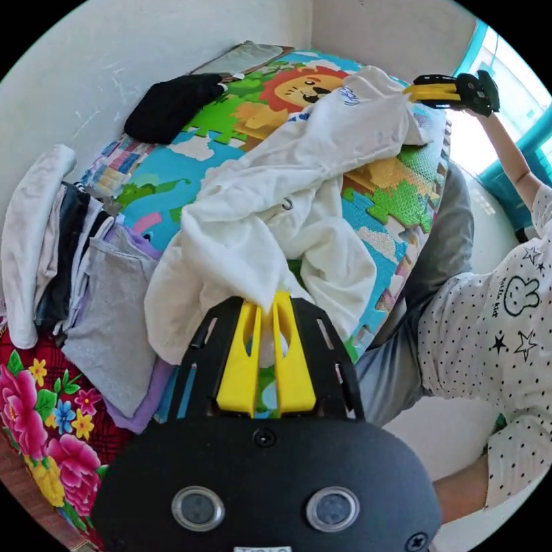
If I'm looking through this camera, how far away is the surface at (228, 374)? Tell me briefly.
The estimated depth of the surface at (228, 374) from the camera is 6.7 cm.
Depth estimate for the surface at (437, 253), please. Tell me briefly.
The z-distance from the camera to the surface at (437, 253) is 46.6 cm.
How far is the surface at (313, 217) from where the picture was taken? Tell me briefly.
Looking through the camera, the surface at (313, 217) is about 31.9 cm away.
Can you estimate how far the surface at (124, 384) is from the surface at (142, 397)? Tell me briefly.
The Euclidean distance from the surface at (142, 397) to the surface at (124, 384) measures 5.1 cm.
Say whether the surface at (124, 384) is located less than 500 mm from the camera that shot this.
yes
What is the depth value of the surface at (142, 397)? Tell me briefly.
The distance between the lens and the surface at (142, 397) is 27.5 cm.
